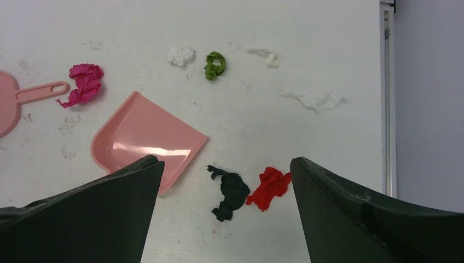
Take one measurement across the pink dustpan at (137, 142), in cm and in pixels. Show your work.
Physical size ~ 14.0 cm
Edge pixels: (106, 122), (182, 171)
Apparent size = sqrt((182 - 106)**2 + (171 - 122)**2) = 90 px
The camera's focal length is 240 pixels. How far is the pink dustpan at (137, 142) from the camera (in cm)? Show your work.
Depth = focal length * physical size / apparent size = 240 * 14.0 / 90 = 37.3 cm
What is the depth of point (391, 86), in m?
0.431
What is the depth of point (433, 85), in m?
0.363
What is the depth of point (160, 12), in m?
0.431
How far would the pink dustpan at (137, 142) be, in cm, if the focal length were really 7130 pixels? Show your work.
Depth = focal length * physical size / apparent size = 7130 * 14.0 / 90 = 1109.1 cm
